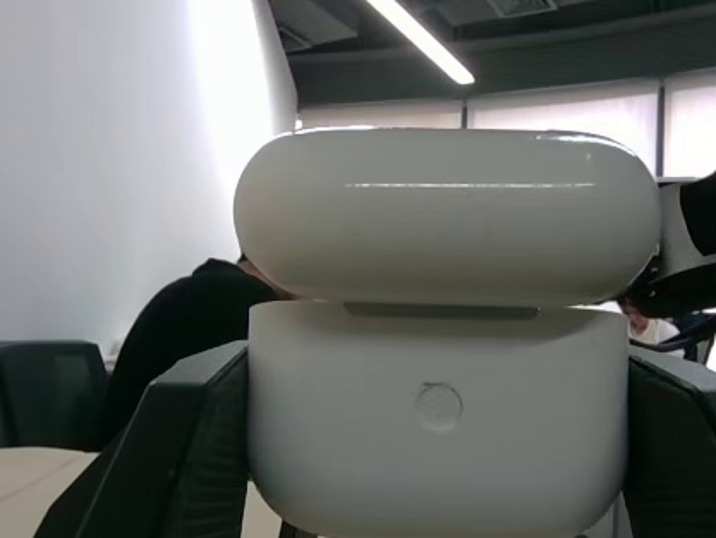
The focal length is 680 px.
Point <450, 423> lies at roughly 0.084 meters from the camera.
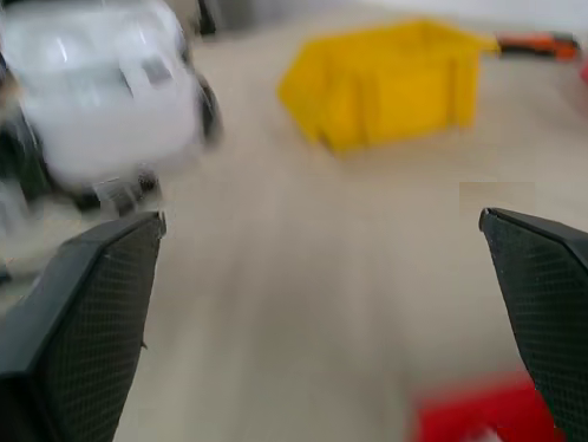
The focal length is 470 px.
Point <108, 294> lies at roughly 0.073 meters from the camera.
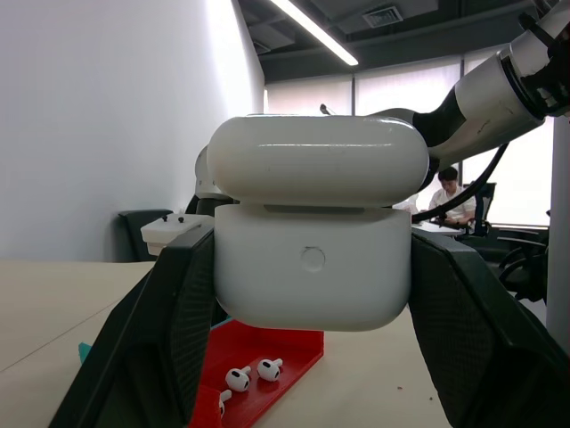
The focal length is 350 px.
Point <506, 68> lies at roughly 0.277 meters from the camera.
